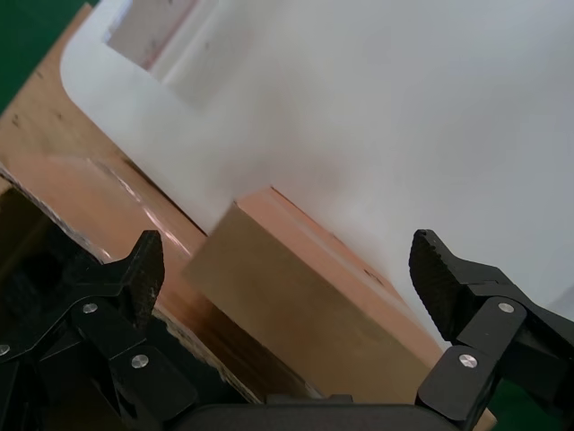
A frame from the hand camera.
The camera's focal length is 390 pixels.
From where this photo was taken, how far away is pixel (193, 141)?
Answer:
39.7 centimetres
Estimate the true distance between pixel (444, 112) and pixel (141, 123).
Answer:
30.2 centimetres
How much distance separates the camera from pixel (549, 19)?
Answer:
36.7 centimetres
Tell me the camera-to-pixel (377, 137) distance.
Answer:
40.3 centimetres
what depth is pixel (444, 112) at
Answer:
39.4 centimetres
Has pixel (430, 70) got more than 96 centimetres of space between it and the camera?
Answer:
no
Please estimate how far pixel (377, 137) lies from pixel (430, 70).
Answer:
7.8 centimetres
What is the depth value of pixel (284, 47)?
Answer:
38.5 centimetres
